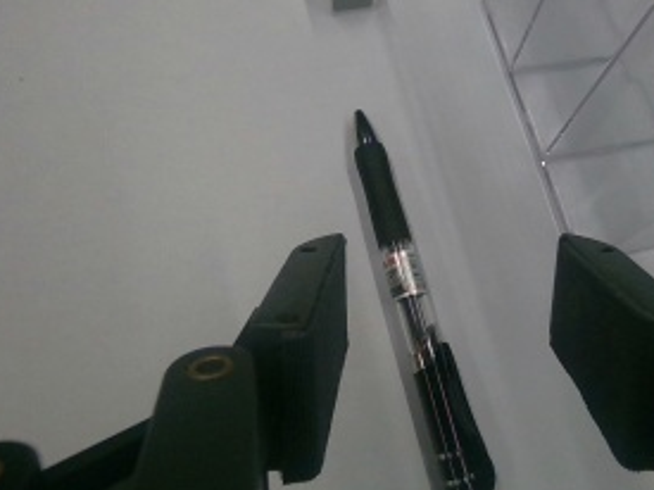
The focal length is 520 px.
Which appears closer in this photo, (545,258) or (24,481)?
(24,481)

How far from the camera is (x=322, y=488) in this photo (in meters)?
0.157

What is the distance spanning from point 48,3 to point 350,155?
0.441ft

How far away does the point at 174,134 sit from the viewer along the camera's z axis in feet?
0.647

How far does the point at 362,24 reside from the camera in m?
0.214

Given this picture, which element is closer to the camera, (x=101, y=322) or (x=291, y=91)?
(x=101, y=322)

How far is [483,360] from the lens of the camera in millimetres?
168

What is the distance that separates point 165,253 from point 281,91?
7.5 centimetres

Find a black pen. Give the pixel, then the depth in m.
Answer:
(403, 262), 0.172 m

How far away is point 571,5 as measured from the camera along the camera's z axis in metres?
0.149

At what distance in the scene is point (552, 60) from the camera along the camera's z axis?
0.546ft

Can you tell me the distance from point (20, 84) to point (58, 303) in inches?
3.40

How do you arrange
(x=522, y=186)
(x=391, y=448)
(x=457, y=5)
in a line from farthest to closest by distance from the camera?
(x=457, y=5)
(x=522, y=186)
(x=391, y=448)

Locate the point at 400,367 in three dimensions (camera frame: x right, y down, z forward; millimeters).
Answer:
(25, 40, 168)

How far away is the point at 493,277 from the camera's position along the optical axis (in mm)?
178

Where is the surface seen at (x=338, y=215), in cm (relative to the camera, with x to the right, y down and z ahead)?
(0.5, -1.1, 18.6)

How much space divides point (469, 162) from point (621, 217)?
0.062 meters

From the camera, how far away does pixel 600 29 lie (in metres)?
0.137
